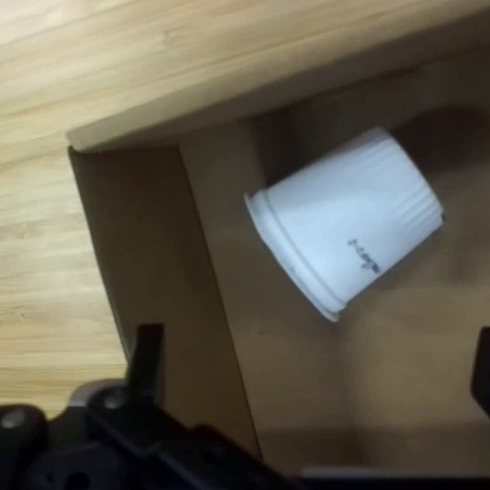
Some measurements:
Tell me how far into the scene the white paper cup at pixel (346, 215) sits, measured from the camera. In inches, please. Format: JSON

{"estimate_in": 6.4}

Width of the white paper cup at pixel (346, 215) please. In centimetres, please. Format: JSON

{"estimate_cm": 4.6}

